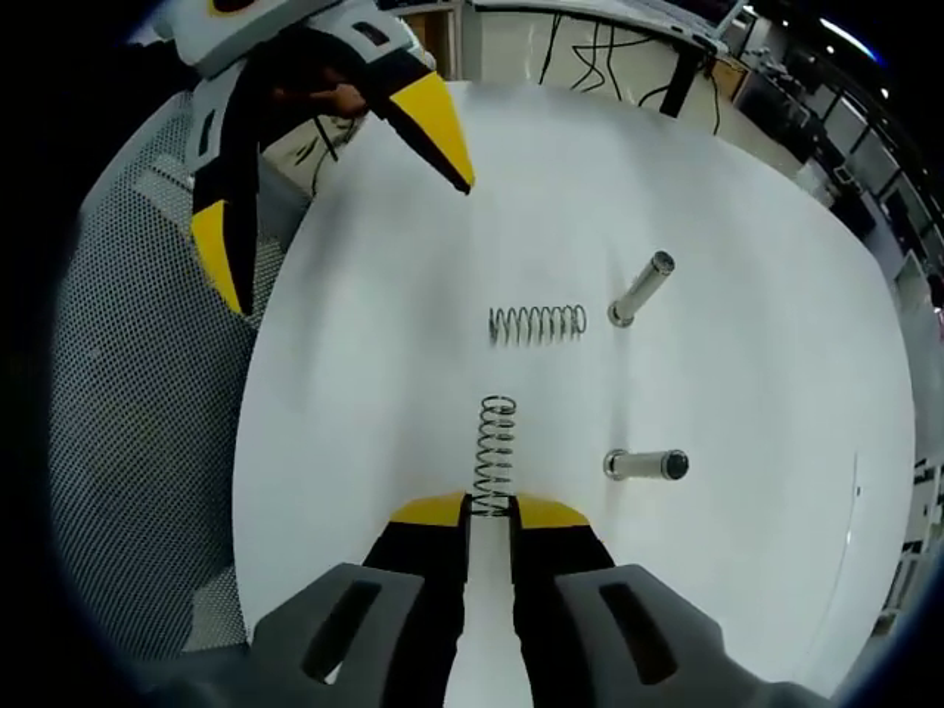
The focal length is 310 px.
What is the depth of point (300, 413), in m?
0.158
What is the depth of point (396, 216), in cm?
20.1
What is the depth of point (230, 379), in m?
0.176
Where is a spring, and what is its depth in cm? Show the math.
Location: (542, 325)
Edge pixels: (490, 327), (586, 323)
Size in pixels = sqrt((586 - 490)**2 + (327 - 323)**2) = 96 px
True size ~ 5.6 cm
Distance = focal length * true size / size in pixels = 310 * 5.6 / 96 = 18.1 cm
